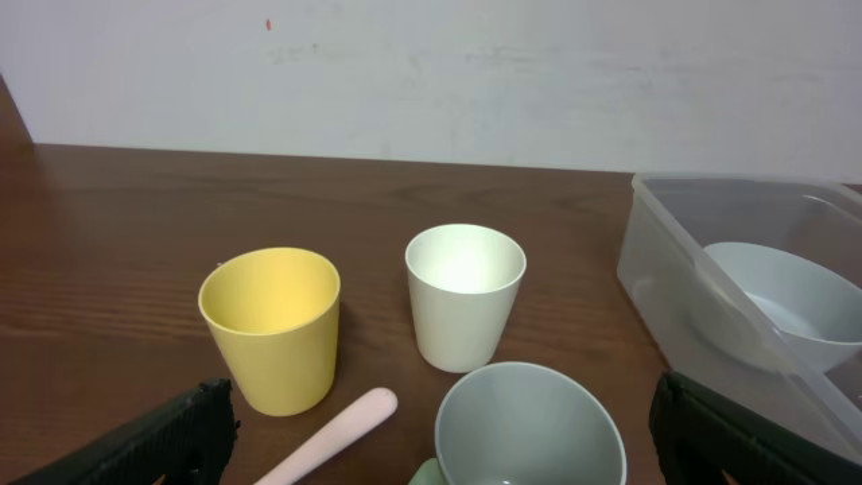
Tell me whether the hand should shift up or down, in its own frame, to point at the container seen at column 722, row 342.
Down

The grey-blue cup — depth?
~219 mm

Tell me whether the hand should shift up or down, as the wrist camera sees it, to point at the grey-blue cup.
Down

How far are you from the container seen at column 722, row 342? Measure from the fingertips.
~234 mm

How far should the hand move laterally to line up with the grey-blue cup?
Right 47 mm

